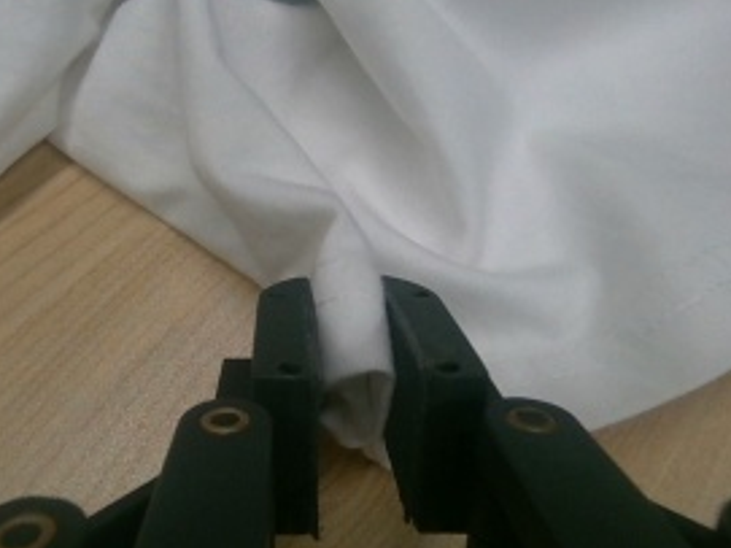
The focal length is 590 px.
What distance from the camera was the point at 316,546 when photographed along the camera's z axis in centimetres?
10.1

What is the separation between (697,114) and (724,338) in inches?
2.65

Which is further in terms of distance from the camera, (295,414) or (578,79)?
(578,79)

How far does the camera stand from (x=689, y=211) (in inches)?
5.12

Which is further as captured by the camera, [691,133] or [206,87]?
[691,133]

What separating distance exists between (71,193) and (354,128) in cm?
6.5

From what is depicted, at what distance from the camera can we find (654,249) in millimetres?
122

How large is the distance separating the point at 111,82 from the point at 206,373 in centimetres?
7.0

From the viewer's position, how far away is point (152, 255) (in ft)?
0.39

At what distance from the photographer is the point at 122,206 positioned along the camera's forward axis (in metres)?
0.11

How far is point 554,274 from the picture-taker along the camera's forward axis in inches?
4.69

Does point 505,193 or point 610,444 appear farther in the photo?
point 505,193

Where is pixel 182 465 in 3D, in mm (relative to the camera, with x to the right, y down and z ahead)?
(-20, 21, 60)

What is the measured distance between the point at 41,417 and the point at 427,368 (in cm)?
7.3

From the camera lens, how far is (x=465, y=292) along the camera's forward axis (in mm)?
109

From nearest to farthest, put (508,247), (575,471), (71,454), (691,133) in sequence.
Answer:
1. (575,471)
2. (71,454)
3. (508,247)
4. (691,133)

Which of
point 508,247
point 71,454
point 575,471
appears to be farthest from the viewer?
point 508,247

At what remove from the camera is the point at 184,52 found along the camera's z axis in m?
0.13

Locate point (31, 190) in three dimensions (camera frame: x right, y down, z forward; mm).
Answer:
(-72, -18, 118)

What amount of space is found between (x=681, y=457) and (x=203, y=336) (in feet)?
0.31

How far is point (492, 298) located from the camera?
0.11 m

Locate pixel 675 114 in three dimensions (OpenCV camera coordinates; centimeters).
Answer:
(7.4, -3.8, 15.3)

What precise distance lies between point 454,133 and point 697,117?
6.6cm
